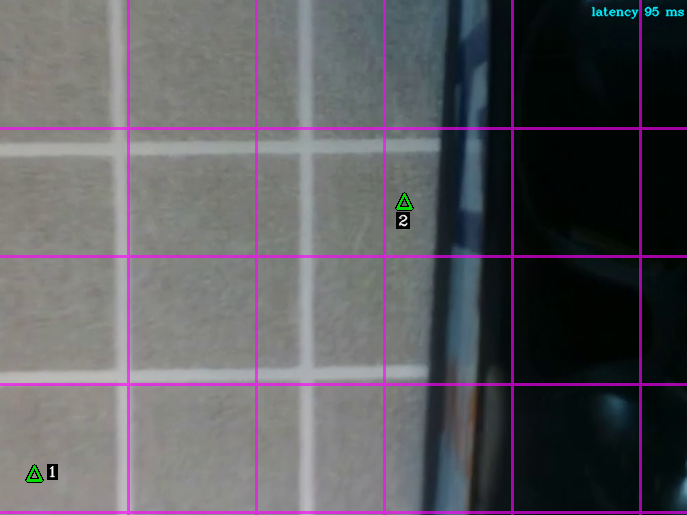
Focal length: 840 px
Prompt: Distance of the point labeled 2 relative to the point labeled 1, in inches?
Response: 3.8 inches.

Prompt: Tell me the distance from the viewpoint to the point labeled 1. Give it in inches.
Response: 7.1 inches.

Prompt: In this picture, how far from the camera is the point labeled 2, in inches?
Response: 7.0 inches.

